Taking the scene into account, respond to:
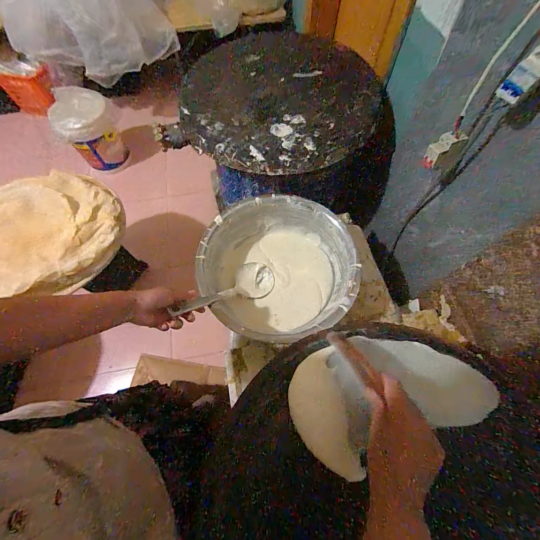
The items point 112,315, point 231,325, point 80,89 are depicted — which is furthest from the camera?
point 80,89

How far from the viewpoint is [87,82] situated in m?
1.612

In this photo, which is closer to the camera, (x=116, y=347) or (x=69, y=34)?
(x=116, y=347)

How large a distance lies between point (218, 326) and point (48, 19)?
1.964 metres

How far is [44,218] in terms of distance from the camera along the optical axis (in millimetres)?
996

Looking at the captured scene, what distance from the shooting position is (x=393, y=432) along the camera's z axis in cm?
39.9

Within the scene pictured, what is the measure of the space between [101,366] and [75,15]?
1.890 metres

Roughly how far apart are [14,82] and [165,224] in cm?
131.8

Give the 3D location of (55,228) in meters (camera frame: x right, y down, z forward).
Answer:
(-0.801, -0.157, 0.997)

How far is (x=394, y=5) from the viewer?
1.598ft

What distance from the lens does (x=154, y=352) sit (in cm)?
127.5

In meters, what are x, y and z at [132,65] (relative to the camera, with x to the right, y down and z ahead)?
(-0.798, -1.185, 1.550)

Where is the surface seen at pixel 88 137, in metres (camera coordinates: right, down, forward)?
(-1.072, -0.786, 1.580)

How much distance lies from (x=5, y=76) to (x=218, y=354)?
7.163ft

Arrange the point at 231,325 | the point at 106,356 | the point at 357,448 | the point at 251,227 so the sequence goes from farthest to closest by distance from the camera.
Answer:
the point at 106,356, the point at 251,227, the point at 231,325, the point at 357,448

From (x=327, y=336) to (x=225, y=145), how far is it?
1.982ft

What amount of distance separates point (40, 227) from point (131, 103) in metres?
1.048

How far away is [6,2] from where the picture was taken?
1.473 metres

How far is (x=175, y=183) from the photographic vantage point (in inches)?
72.62

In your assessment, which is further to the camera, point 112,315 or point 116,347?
point 116,347

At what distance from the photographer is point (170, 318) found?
1.697ft

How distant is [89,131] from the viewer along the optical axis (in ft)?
5.151

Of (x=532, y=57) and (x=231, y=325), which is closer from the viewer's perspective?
(x=532, y=57)
